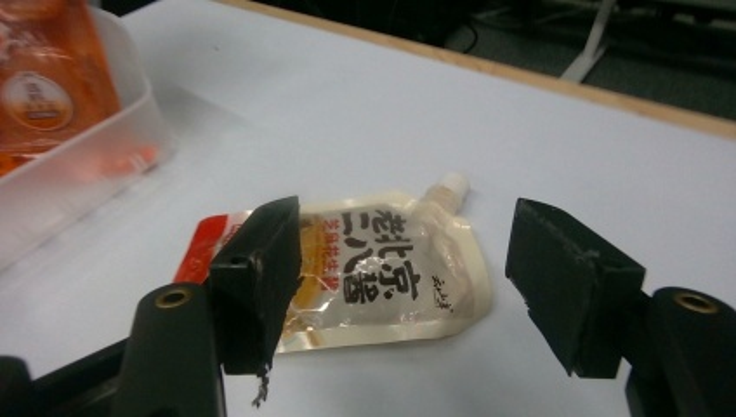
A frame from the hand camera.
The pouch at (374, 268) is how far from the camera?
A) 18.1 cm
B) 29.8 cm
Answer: A
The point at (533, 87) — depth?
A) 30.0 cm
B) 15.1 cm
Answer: A
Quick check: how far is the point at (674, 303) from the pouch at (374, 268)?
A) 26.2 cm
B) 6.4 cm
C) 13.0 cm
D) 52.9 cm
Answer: C
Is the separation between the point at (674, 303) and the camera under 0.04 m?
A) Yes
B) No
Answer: B
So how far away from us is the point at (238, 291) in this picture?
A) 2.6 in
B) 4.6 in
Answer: A
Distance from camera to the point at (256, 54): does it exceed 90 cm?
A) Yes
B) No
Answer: B
